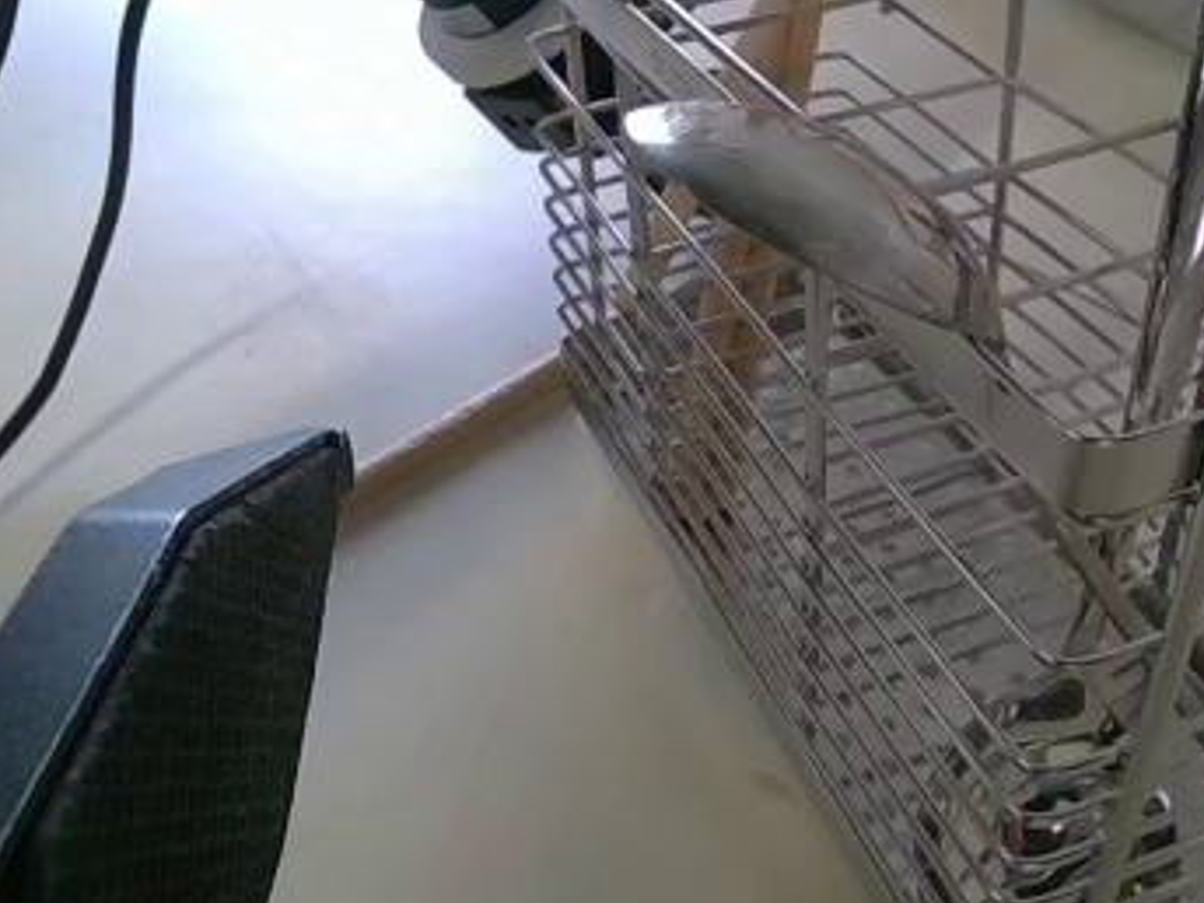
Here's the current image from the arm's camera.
Q1. I'd like the distance from the camera to the small shiny metal spoon. Give it in inches. A rough figure will do.
A1. 7

Q2. Estimate the actual length of the small shiny metal spoon. Give it in inches. A rough figure will do.
A2. 2

